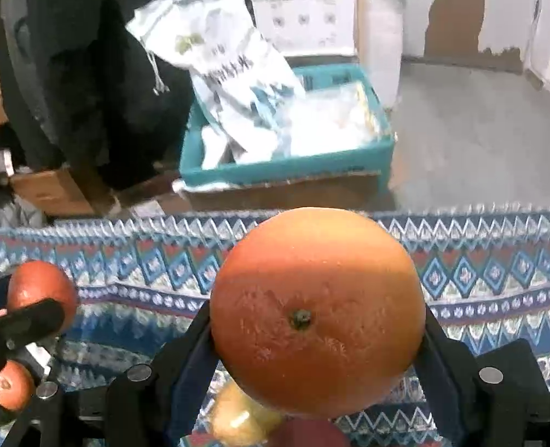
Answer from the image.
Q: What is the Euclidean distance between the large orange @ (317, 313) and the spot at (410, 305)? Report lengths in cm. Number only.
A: 3
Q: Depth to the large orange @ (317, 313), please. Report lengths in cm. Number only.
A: 8
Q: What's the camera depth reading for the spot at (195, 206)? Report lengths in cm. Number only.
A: 58
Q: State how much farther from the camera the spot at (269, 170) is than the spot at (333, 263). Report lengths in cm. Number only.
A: 43
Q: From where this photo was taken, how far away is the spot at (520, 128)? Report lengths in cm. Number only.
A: 101
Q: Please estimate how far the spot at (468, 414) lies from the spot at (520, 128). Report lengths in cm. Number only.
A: 137
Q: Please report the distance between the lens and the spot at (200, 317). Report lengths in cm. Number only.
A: 11
